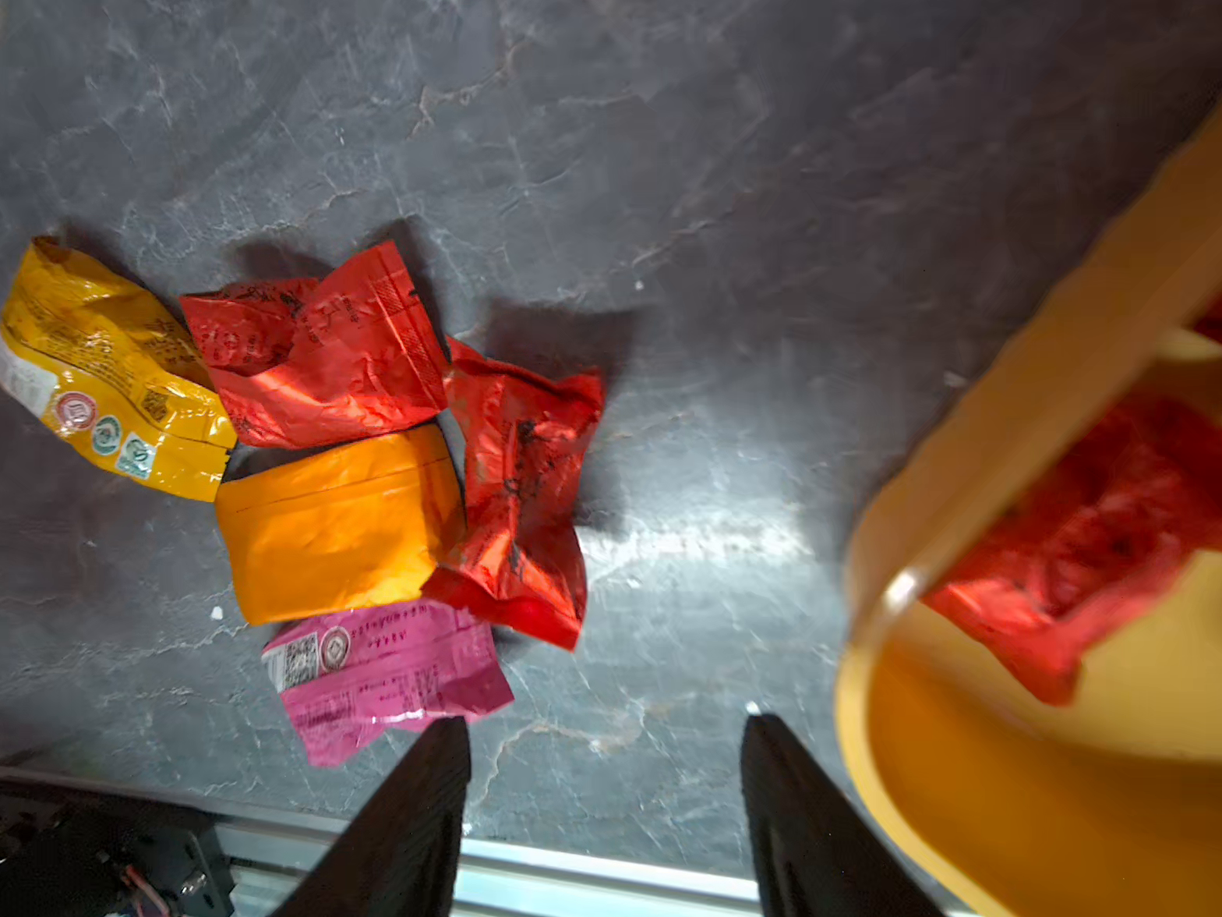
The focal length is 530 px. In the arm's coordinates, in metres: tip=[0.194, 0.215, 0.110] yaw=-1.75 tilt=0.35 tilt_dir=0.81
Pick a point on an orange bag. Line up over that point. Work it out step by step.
Orange bag: at (336, 528)
Going straight down, the gripper lands at: (681, 532)
Error right in the picture ~ -0.120 m
Error up in the picture ~ -0.001 m
Picture right, in the arm's axes = (cos(yaw), sin(yaw)) = (cos(-1.75), sin(-1.75)) = (-0.178, -0.984)
Picture up, in the arm's axes = (-sin(yaw), cos(yaw)) = (0.984, -0.178)
Move = error right * picture right + error up * picture up = -0.120 * (-0.178, -0.984) + (-0.001) * (0.984, -0.178) = (0.020, 0.118) m
Target = tip + move = (0.194, 0.215) + (0.020, 0.118) = (0.214, 0.333) m
Length of the move = sqrt(0.020**2 + 0.118**2) = 0.120 m
Lined up already (within 0.02 m)? 0.120 >= 0.02, so no
